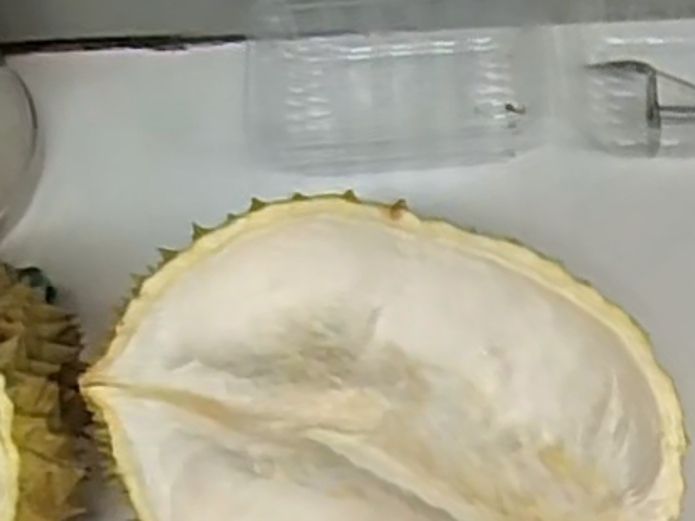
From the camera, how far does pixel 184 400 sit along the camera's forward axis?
1.348 feet

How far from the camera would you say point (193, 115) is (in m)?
0.64

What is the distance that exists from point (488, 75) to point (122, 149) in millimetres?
231

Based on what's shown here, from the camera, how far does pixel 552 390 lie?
1.604 ft

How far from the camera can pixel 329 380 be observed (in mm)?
412

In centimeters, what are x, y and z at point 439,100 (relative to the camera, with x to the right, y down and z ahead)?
(5.9, -10.1, 63.9)

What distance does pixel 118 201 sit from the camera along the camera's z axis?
2.045 ft

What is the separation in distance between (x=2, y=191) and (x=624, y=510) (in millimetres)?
387

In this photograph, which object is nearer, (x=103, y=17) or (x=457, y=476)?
(x=457, y=476)

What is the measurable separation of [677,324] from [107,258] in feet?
1.10

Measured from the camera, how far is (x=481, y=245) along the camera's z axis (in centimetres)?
46.6

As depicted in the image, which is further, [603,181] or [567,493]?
[603,181]

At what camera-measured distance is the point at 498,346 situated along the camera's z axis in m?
0.48

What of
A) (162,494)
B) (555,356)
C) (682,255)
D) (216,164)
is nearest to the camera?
(162,494)

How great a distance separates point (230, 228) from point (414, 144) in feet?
0.70

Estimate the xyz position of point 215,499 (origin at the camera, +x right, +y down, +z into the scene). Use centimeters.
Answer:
(-5.7, 10.5, 44.3)

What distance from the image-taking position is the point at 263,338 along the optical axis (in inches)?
17.94

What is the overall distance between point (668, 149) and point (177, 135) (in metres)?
0.30

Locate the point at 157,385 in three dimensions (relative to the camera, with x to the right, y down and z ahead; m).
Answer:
(-0.074, 0.050, 0.406)

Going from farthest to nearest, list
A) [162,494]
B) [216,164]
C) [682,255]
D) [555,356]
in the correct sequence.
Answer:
[216,164] → [682,255] → [555,356] → [162,494]

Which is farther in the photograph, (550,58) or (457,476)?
(550,58)

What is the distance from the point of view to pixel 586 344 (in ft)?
1.57

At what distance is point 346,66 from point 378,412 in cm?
29.0
